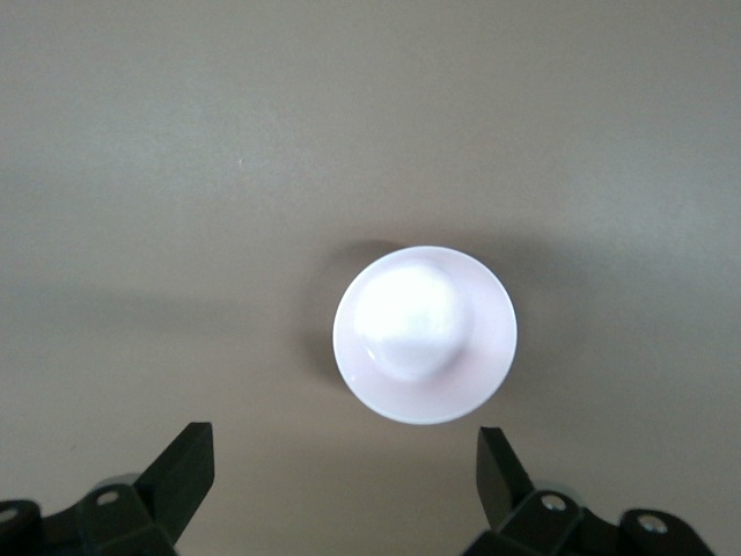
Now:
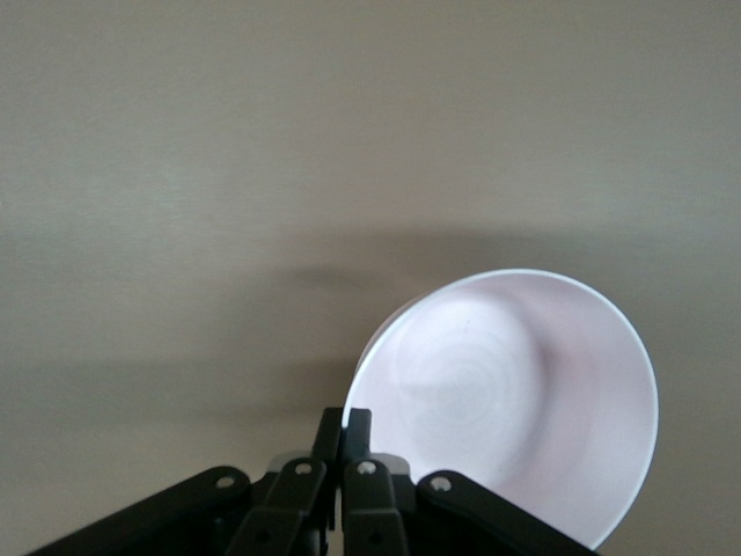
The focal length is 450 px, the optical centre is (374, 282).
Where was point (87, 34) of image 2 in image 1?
[325, 44]
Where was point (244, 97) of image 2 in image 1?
[430, 103]
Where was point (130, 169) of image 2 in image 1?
[338, 147]
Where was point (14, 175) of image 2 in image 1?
[257, 143]
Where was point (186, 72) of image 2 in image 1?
[391, 79]
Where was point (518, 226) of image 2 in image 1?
[620, 227]
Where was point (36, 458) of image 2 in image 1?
[238, 351]
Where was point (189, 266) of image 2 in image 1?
[368, 225]
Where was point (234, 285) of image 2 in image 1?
[399, 244]
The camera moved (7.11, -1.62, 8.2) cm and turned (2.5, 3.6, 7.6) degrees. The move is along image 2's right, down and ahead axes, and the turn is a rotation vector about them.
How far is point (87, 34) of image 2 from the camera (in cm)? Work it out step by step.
Match in image 1: (325, 44)
Lens distortion: small
Without the rotation = (325, 44) rotated by (-2.5, -3.6, -7.6) degrees = (268, 76)
Shift in x = 268 − 87 = 181 px
Pixels from centre = 268 − 374 = -106 px
Depth = (focal length × move right − pixels from centre × move ahead) ÷ shift = (450 × 7.11 − (-106) × 8.2) ÷ 181 = (3199.5 − (-869.2)) ÷ 181 = 4068.7 ÷ 181 = 22.5 cm
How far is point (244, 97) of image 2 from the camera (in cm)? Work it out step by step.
Match in image 1: (430, 103)
Lens distortion: small
Without the rotation = (430, 103) rotated by (-2.5, -3.6, -7.6) degrees = (379, 122)
Shift in x = 379 − 244 = 135 px
Pixels from centre = 379 − 374 = 5 px
Depth = (focal length × move right − pixels from centre × move ahead) ÷ shift = (450 × 7.11 − 5 × 8.2) ÷ 135 = (3199.5 − 41) ÷ 135 = 3158.5 ÷ 135 = 23.4 cm
